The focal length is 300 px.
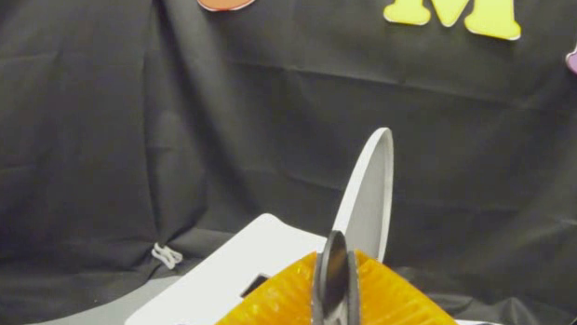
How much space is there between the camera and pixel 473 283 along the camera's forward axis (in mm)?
918

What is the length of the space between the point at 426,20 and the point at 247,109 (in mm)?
657

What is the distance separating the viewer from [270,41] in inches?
34.44

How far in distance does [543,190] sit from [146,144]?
1.411 m

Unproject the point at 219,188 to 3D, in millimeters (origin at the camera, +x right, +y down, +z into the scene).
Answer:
(-275, 120, 1162)

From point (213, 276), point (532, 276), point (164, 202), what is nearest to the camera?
point (213, 276)

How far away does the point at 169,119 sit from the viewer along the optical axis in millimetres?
1073

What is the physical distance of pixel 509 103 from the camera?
2.178 feet

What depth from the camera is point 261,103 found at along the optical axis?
0.972 m

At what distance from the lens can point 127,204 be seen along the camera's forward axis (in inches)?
41.38

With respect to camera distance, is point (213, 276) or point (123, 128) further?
point (123, 128)

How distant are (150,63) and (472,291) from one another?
158.9cm

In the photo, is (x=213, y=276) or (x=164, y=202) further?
(x=164, y=202)

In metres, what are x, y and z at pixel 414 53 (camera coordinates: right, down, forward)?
(0.341, -0.344, 0.724)

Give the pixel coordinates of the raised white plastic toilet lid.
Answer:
[371,193]

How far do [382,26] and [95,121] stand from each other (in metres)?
0.986

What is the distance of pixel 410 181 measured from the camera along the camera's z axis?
0.871 m

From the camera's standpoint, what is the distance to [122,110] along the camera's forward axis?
0.927 meters
